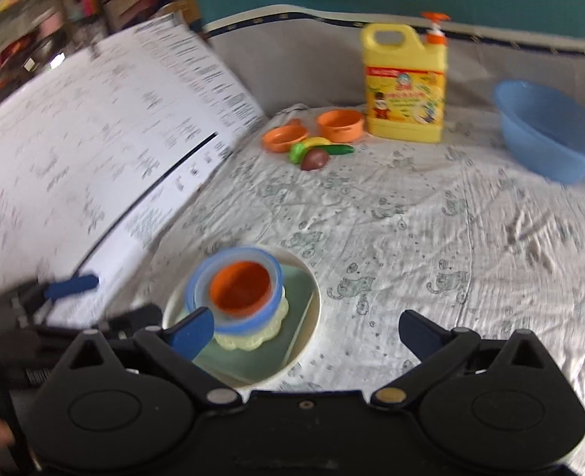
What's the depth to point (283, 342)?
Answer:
It's about 10.8 inches away.
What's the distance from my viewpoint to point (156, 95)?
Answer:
Estimated at 22.0 inches.
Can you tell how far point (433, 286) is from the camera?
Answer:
The camera is 11.5 inches from point (433, 286).
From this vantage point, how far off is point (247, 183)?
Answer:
Close to 20.0 inches.
